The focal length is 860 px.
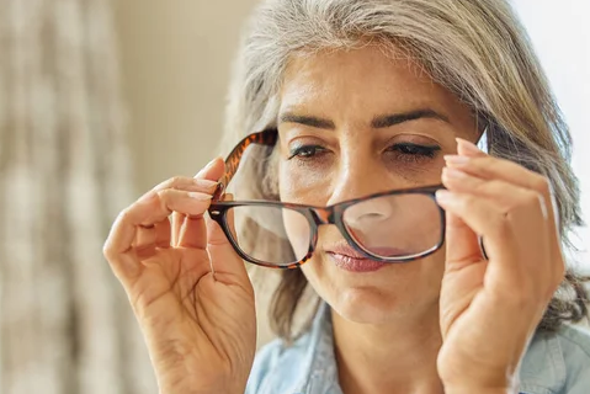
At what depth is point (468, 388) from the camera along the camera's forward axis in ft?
3.35

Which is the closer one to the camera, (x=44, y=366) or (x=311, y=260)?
(x=311, y=260)

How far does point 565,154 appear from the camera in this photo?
138 centimetres

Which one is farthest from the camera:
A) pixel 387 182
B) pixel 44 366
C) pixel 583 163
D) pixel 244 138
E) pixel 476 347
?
pixel 583 163

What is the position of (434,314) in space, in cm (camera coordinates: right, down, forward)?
(23, 19, 139)

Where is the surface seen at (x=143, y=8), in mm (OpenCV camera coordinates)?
(-506, -632, 2885)

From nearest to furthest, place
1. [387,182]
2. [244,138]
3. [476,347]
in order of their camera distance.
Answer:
[476,347], [387,182], [244,138]

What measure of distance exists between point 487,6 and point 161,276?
2.07 ft

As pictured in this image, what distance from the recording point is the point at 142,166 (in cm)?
293

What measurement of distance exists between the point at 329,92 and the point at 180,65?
169cm

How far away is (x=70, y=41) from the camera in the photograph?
2.52 metres

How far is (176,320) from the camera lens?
50.0 inches

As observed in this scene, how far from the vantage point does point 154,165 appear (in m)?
2.92

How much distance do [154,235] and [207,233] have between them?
86 millimetres

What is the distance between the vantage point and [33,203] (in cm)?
241

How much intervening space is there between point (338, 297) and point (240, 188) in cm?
35

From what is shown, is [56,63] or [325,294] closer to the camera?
[325,294]

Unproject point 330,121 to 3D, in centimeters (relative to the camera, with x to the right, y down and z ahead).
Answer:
(5, -11, 127)

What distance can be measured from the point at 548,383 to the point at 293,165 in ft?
1.68

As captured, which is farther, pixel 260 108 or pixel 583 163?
pixel 583 163

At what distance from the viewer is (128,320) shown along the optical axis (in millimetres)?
2562

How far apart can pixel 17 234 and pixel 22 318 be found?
23 cm

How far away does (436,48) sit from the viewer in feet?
4.10
